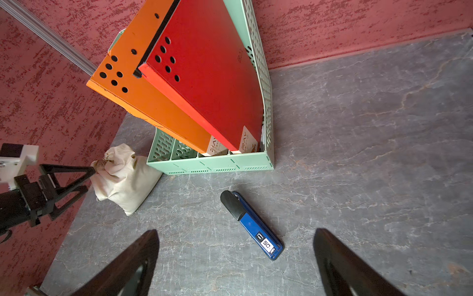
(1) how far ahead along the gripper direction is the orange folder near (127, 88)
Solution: 7.9 in.
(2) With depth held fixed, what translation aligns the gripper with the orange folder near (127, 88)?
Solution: Left by 6.5 in / up by 1.8 in.
